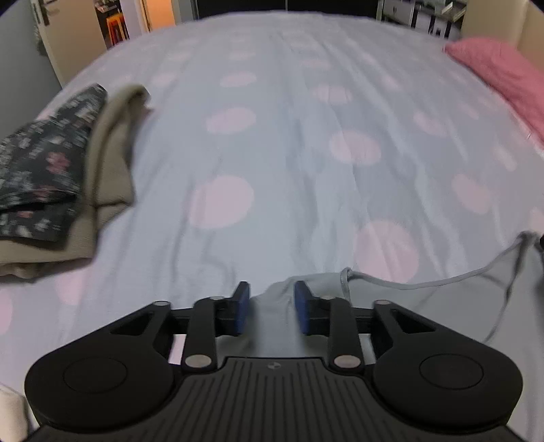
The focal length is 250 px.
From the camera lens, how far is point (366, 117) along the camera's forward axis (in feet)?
1.13

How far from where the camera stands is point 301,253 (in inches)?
8.83

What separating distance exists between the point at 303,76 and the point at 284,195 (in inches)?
11.95

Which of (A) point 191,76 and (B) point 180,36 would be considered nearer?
(A) point 191,76

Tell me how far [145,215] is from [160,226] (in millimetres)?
27

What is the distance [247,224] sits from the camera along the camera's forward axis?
9.49 inches

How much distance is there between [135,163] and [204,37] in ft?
2.00

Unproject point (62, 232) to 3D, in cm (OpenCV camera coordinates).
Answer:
(-21.3, 0.6, 18.8)

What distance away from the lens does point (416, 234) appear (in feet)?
0.77

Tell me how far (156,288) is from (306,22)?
38.94 inches

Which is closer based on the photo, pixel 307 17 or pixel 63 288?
pixel 63 288

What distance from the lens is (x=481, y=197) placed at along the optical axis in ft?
0.86

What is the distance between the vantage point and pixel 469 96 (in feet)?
1.46

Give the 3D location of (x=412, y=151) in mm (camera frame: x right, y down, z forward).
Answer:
(192, -104, 305)

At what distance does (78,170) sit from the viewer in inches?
8.03

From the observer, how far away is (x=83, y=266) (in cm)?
21.2

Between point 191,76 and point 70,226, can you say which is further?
point 191,76

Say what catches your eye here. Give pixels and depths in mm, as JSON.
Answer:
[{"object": "pale grey garment", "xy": [442, 299], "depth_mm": 196}, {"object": "spotted bed", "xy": [289, 136], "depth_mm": 314}]
